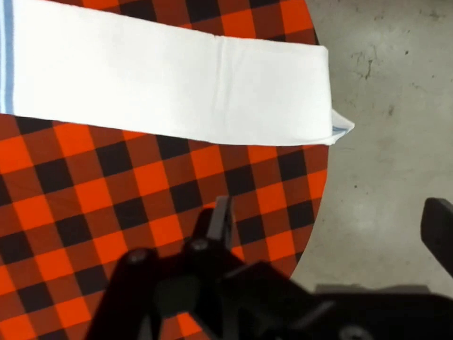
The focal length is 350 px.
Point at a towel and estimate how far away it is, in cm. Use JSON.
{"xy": [156, 80], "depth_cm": 44.4}
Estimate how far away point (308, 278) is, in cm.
141.1
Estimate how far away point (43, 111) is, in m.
0.43
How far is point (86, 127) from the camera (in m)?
0.44
